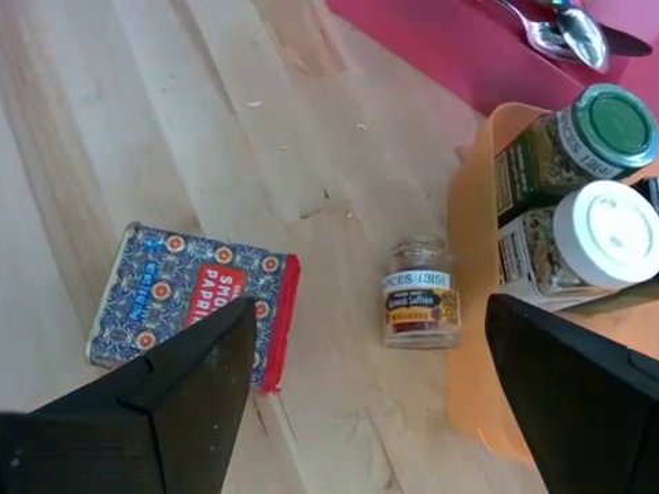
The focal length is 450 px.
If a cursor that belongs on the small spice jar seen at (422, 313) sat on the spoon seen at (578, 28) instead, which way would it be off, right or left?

right

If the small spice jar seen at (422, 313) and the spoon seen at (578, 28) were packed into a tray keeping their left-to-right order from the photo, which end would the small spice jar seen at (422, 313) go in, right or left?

left

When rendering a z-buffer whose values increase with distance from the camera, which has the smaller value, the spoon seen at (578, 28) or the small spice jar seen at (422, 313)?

the small spice jar

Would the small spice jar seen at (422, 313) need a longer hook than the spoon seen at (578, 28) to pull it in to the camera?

no

